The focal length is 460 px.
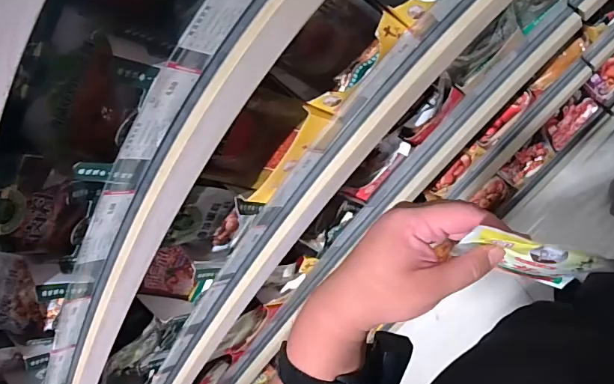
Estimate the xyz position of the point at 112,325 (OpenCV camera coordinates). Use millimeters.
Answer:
(-237, 144, 496)

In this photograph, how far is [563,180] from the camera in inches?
45.51

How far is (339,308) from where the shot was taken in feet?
1.019

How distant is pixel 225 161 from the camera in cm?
56.1

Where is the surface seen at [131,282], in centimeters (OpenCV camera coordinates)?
(-19.4, 8.8, 46.8)

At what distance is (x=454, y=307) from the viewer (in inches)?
50.91

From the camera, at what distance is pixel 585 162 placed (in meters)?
1.094

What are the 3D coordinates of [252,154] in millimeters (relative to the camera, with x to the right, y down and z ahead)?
(-67, -47, 561)

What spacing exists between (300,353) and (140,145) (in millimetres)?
224

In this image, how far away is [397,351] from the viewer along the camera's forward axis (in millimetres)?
358

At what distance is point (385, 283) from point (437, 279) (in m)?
0.034

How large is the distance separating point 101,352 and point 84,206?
0.668ft

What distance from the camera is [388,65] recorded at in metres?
0.517

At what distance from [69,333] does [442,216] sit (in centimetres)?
46.6

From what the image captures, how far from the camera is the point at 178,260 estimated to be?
0.643 meters

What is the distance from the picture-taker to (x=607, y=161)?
107.5 centimetres
